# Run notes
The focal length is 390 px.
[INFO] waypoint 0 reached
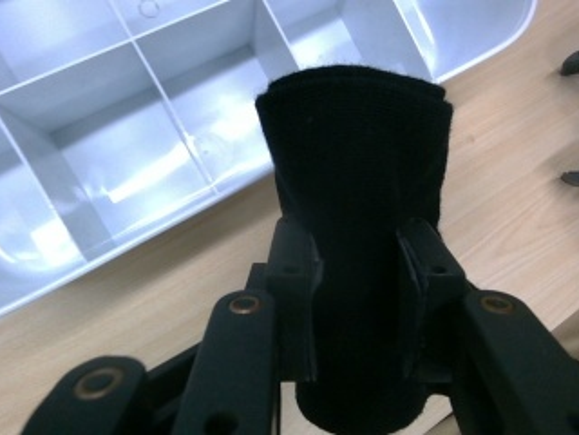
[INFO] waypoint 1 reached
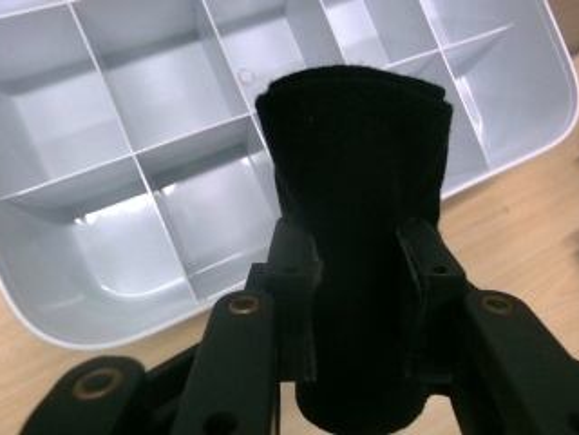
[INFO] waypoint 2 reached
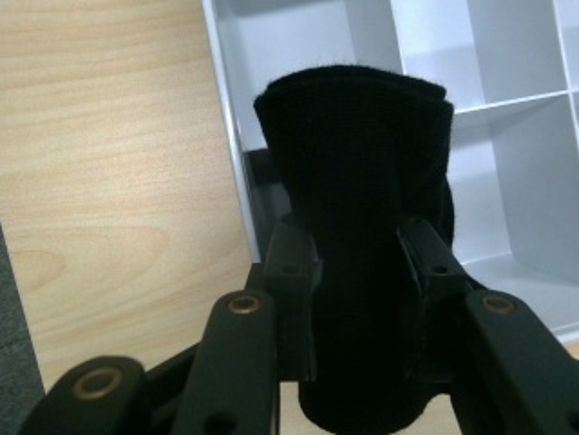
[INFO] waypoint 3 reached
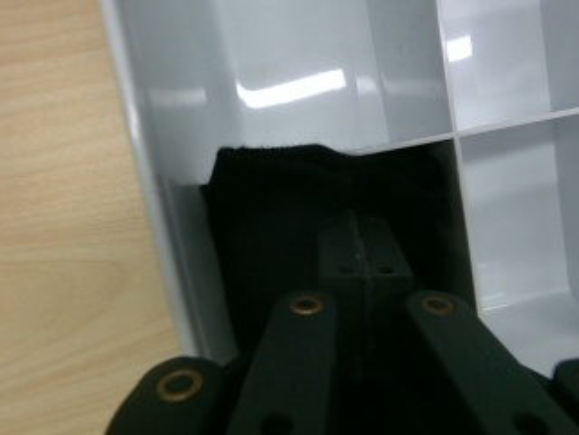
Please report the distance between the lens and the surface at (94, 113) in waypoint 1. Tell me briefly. 241 millimeters from the camera.
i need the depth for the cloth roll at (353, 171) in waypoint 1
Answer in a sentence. It's 85 millimeters away.
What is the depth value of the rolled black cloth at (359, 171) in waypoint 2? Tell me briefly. 84 millimeters.
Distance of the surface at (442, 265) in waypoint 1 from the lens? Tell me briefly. 75 millimeters, roughly.
